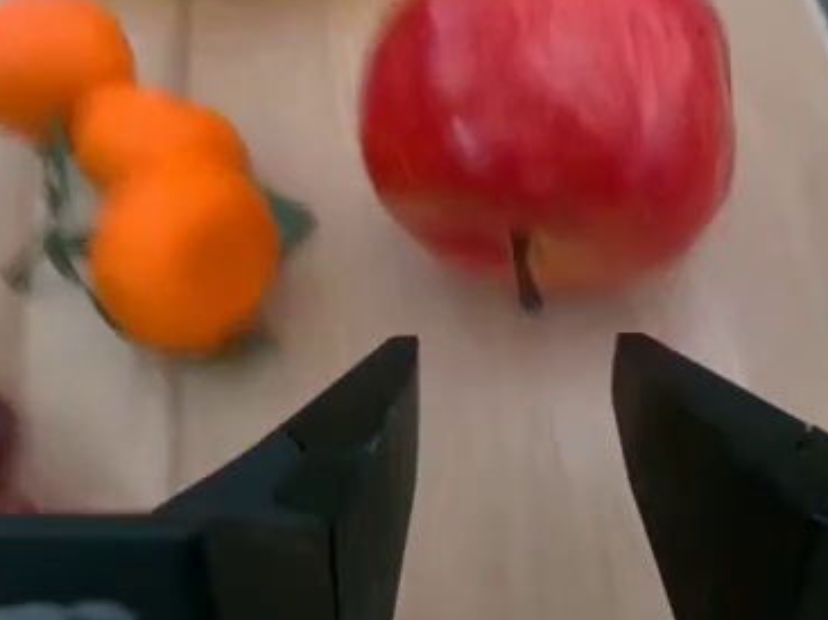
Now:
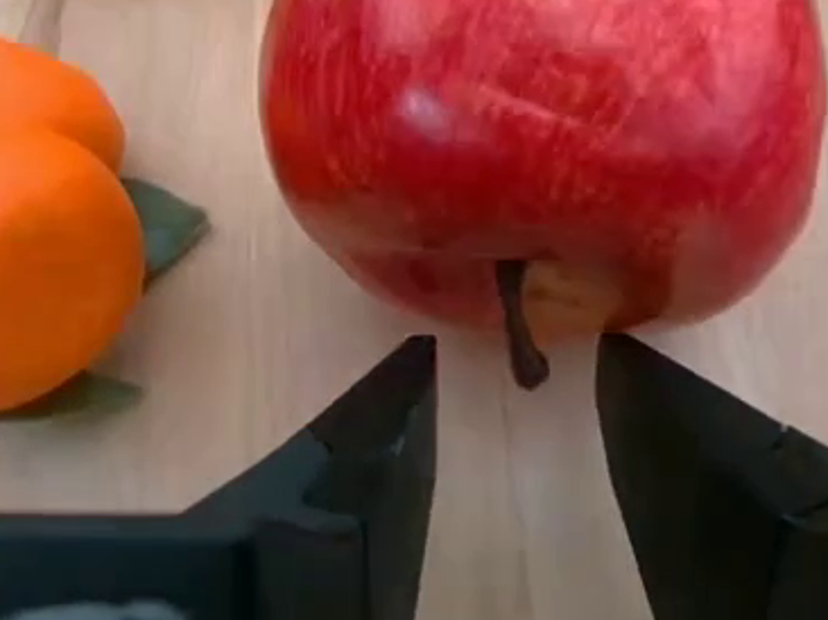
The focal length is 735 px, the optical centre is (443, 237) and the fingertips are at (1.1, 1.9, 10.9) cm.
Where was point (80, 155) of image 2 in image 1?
[231, 176]
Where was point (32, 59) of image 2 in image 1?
[191, 107]
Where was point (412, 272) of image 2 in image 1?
[464, 236]
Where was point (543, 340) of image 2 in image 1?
[541, 284]
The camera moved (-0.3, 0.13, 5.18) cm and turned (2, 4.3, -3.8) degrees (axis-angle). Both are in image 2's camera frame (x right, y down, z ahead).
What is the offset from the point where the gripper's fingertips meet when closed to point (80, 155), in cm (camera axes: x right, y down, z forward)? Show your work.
Match in image 1: (231, 176)
Lens distortion: small
Corrected for the turn = (231, 176) rotated by (-2, -4.3, 3.8) degrees = (174, 185)
Parallax in x = 174 - 80 = 94 px
Pixels from centre = 174 - 443 = -269 px
Depth = (focal length · move right - pixels from centre · move ahead) / parallax = (735 · (-0.3) - (-269) · 5.18) / 94 = (-220.5 - (-1393.42)) / 94 = 1172.92 / 94 = 12.5 cm
Right of the camera = (x - centre x) · depth / focal length = (80 - 443) · 12.5 / 735 = -6.2 cm
Down from the camera = (y - centre y) · depth / focal length = (155 - 237) · 12.5 / 735 = -1.4 cm
From the fingertips = (right, down, depth) - fingertips = (-6.2, -1.4, 12.5) - (1.1, 1.9, 10.9) = (-7.3, -3.3, 1.6) cm
Would closing now pinch that exact spot? no
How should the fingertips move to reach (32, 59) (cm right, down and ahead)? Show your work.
Match in image 1: (191, 107)
Lens distortion: small
Corrected for the turn = (191, 107) rotated by (-2, -4.3, 3.8) degrees = (138, 111)
Parallax in x = 138 - 32 = 106 px
Pixels from centre = 138 - 443 = -305 px
Depth = (focal length · move right - pixels from centre · move ahead) / parallax = (735 · (-0.3) - (-305) · 5.18) / 106 = (-220.5 - (-1579.9)) / 106 = 1359.4 / 106 = 12.8 cm
Right of the camera = (x - centre x) · depth / focal length = (32 - 443) · 12.8 / 735 = -7.2 cm
Down from the camera = (y - centre y) · depth / focal length = (59 - 237) · 12.8 / 735 = -3.1 cm
From the fingertips = (right, down, depth) - fingertips = (-7.2, -3.1, 12.8) - (1.1, 1.9, 10.9) = (-8.3, -5.0, 1.9) cm
Would closing now pinch that exact spot? no
